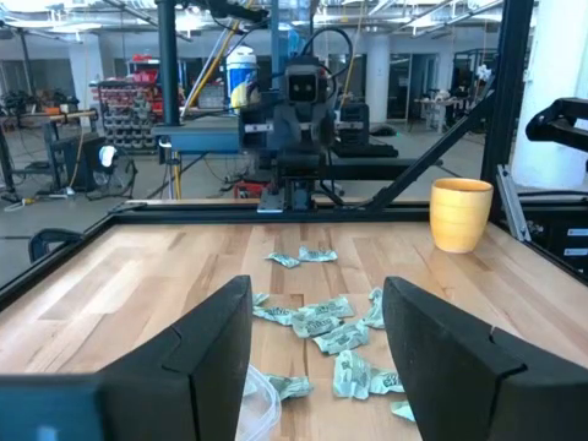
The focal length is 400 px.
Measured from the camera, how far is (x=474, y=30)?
117.90 inches

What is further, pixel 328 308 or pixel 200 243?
pixel 200 243

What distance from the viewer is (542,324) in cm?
35.4

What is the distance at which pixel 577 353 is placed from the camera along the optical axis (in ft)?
1.050

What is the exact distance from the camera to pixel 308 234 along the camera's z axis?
1.708ft

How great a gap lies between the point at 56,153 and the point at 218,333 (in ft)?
11.359

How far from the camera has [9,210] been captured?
8.956ft

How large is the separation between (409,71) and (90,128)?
258.6 cm

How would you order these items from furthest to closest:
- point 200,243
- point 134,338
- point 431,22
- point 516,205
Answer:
point 431,22
point 516,205
point 200,243
point 134,338

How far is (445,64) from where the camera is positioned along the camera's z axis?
3027mm

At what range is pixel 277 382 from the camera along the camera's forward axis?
0.953 feet

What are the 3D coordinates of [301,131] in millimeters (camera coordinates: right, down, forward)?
(10, -119, 535)

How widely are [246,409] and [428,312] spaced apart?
8.82 inches

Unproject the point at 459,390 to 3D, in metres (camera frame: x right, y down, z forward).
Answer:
(0.029, 0.030, 0.069)

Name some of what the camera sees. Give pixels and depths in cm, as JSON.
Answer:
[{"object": "tub", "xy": [261, 395], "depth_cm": 27.9}]

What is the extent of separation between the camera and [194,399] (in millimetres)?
57

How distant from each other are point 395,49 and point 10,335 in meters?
3.152

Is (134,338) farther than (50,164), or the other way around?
(50,164)
